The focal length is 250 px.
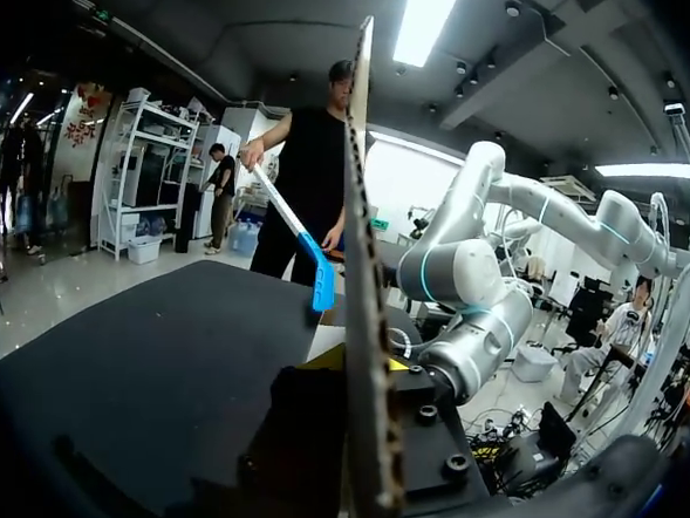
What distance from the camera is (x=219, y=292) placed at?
21.05 inches

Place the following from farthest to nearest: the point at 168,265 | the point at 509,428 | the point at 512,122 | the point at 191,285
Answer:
the point at 512,122 → the point at 168,265 → the point at 509,428 → the point at 191,285

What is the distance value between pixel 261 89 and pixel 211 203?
8.648 feet

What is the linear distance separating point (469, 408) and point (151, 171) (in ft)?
12.95

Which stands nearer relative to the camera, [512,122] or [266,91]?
[512,122]

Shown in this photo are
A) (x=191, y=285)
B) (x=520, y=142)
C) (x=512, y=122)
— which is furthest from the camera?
(x=520, y=142)

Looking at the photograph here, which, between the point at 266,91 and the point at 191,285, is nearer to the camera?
the point at 191,285

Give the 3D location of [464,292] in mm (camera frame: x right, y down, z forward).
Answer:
(176, 50, 334)

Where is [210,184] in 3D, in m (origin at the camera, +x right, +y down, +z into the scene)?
(-2.195, -1.195, 3.462)

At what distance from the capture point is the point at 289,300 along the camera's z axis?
604 millimetres

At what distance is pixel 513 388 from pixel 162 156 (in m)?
4.52

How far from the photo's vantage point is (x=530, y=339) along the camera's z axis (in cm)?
270.7

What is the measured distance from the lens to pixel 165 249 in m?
2.78

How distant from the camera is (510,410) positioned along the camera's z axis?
1229 mm

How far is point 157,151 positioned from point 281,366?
3538mm

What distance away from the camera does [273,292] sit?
628 millimetres

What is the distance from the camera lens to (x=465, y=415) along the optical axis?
1.21 m

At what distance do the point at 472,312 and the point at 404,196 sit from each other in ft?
14.87

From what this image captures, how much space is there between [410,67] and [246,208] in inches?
146.01

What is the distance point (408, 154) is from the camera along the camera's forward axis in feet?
14.62

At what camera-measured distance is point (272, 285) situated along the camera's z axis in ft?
2.21

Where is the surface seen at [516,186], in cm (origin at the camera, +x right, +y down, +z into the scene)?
(40.2, -17.1, 46.5)

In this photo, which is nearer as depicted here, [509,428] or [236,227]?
[509,428]
